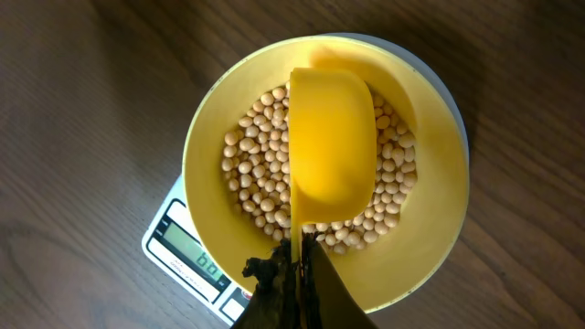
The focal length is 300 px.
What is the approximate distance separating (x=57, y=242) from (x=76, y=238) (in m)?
0.021

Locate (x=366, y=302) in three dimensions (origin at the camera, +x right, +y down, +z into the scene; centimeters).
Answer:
(3.4, 6.1, 13.0)

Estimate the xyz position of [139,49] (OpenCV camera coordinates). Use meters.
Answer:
(-0.111, -0.084, 0.218)

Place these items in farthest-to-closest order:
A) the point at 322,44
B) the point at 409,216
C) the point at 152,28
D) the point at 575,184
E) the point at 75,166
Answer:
the point at 75,166
the point at 152,28
the point at 575,184
the point at 409,216
the point at 322,44

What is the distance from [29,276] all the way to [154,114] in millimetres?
200

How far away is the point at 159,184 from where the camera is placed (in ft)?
0.756

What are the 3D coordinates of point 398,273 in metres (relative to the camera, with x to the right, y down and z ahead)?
(0.049, 0.050, 0.134)

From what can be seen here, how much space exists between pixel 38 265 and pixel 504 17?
405 mm

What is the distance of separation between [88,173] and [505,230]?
0.311 m

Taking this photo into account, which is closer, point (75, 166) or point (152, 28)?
point (152, 28)

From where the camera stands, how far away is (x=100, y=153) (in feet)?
0.775

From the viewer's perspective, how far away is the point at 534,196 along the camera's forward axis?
185mm

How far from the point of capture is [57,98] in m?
0.236

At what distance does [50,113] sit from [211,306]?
0.202m

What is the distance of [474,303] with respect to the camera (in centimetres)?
20.1

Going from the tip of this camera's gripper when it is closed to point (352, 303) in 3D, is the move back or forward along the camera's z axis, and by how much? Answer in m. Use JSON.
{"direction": "back", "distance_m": 0.035}

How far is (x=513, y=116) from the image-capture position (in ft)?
0.592

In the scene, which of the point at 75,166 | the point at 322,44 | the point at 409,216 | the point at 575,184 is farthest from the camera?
the point at 75,166

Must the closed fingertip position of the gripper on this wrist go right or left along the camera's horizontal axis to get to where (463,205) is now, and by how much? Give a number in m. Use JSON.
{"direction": "right", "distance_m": 0.068}

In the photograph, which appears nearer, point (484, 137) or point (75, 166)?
point (484, 137)

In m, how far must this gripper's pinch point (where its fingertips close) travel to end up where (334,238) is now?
0.069

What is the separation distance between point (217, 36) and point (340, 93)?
138 millimetres

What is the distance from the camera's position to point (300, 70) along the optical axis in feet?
0.363

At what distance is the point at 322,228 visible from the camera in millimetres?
160

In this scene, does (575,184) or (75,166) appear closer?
(575,184)

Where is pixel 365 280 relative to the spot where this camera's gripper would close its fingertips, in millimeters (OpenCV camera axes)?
(36, 21, 47)

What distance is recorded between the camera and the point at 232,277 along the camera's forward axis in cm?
14.1
